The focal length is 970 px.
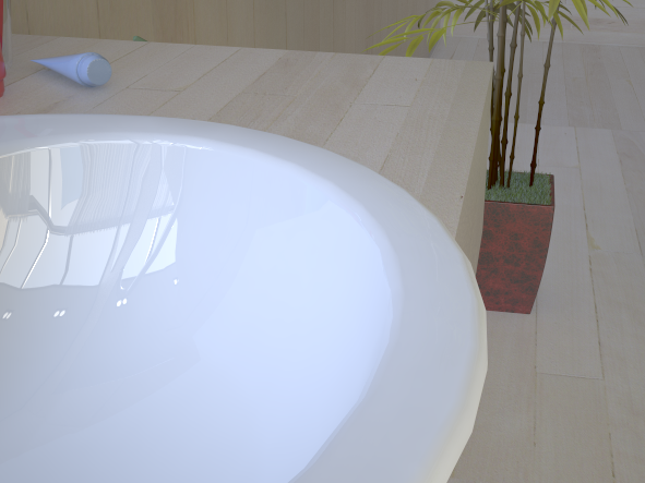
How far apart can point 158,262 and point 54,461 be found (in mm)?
142

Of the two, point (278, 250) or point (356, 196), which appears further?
point (278, 250)

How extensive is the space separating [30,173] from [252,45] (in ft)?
4.61

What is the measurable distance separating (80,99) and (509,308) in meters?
1.47

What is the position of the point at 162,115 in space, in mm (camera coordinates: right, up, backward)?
(-121, 96, -735)

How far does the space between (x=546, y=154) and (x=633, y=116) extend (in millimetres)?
1582

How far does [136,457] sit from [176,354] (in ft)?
0.24

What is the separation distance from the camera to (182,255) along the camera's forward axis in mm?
642

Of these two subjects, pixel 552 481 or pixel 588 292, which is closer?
pixel 552 481

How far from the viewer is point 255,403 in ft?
1.78

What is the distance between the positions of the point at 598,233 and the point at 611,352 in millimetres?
626

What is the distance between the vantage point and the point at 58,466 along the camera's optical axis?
0.57m

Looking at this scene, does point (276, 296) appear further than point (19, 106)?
No

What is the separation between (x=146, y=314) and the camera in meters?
0.64

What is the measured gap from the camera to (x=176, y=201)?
0.65m

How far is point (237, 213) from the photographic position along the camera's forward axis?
2.05 ft

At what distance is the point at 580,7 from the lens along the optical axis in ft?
5.55

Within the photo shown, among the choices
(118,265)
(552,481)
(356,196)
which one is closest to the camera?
(356,196)

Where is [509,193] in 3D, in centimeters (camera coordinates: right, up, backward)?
(39, 10, -202)

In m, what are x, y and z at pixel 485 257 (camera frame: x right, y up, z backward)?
(0.34, -0.03, -2.03)

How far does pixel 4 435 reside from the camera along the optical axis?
591 mm

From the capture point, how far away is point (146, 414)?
0.59 metres

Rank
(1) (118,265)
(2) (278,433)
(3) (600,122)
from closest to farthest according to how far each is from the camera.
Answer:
(2) (278,433), (1) (118,265), (3) (600,122)
